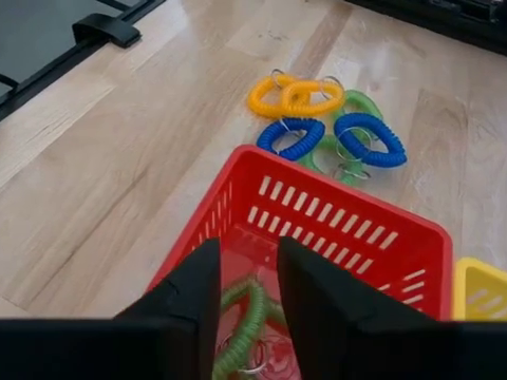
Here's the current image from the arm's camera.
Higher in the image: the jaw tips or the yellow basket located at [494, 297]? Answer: The jaw tips
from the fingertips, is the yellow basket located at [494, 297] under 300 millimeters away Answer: Yep
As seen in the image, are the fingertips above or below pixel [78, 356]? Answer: Above
